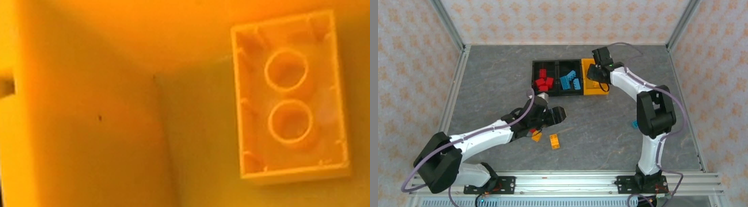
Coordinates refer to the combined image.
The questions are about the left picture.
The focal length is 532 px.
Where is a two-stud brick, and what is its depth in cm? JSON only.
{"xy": [292, 95], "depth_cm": 15.7}
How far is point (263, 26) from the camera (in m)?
0.160
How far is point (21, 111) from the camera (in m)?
0.118
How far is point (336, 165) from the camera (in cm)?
15.4
